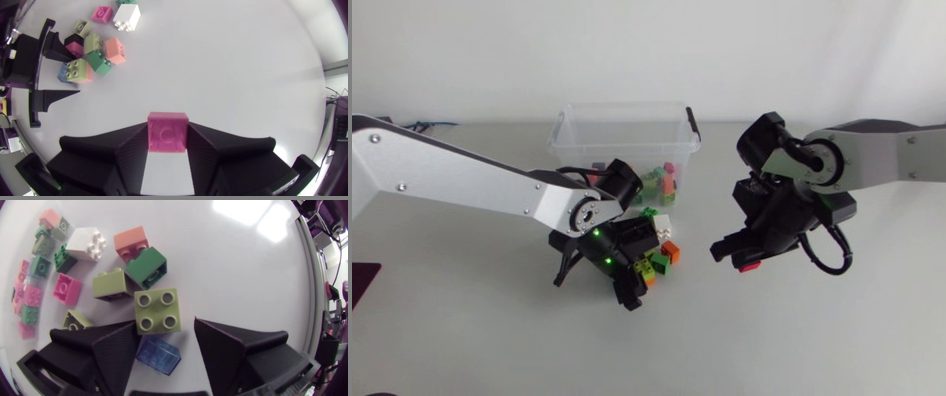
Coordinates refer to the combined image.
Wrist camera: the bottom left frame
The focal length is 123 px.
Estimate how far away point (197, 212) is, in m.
0.149
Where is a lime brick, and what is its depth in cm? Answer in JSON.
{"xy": [156, 311], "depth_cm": 8.0}
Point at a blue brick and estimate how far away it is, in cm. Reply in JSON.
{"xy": [157, 355], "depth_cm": 8.4}
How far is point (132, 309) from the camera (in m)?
0.121
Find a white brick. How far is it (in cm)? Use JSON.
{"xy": [89, 244], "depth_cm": 10.8}
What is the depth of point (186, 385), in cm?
10.3
